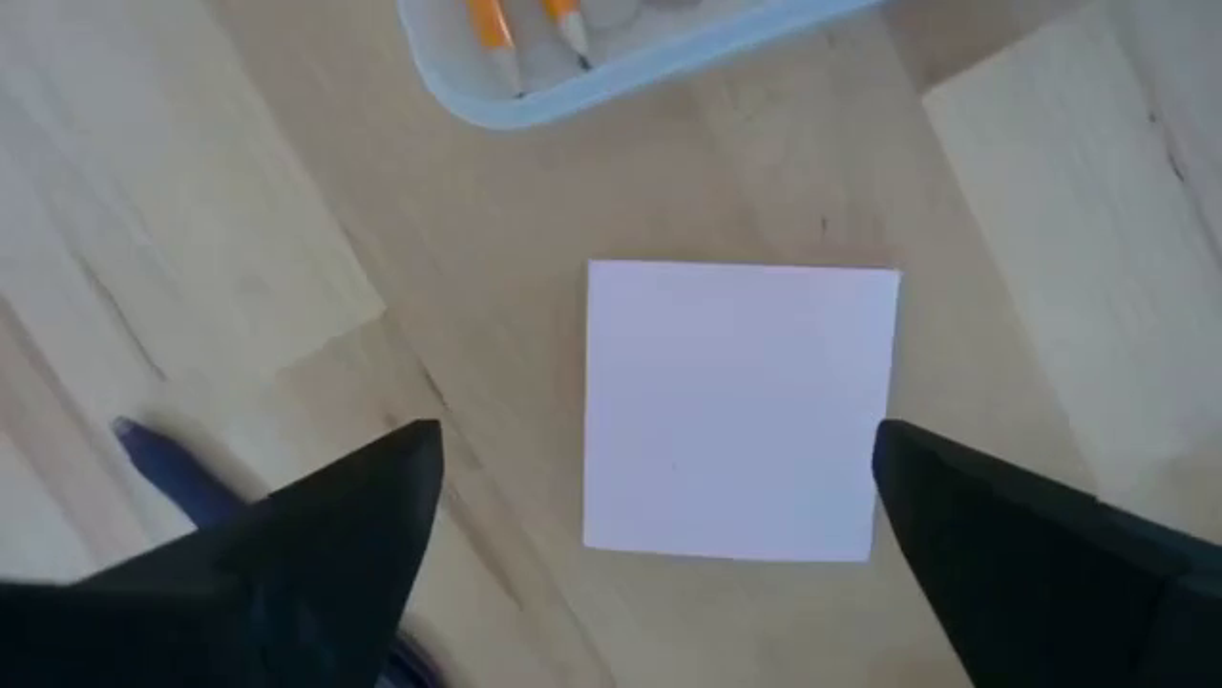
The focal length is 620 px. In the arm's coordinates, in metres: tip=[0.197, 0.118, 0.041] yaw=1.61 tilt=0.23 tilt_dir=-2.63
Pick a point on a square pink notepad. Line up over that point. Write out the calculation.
Square pink notepad: pixel (739, 350)
Going straight down, the gripper lands at: (670, 387)
Error right in the image ≈ 0.017 m
Error up in the image ≈ 0.010 m
Image right, in the arm's axes = (cos(yaw), sin(yaw)) = (cos(1.61), sin(1.61)) = (-0.039, 0.999)
Image up, in the arm's axes = (-sin(yaw), cos(yaw)) = (-0.999, -0.039)
Move = error right · image right + error up · image up = 0.017 · (-0.039, 0.999) + 0.010 · (-0.999, -0.039) = (-0.011, 0.017) m
New position = tip + move = (0.197, 0.118) + (-0.011, 0.017) = (0.186, 0.135) m
Distance to move = √((-0.011)² + 0.017²) = 0.02025 m
Lined up already (within 0.02 m)? 0.02025 ≥ 0.02, so no
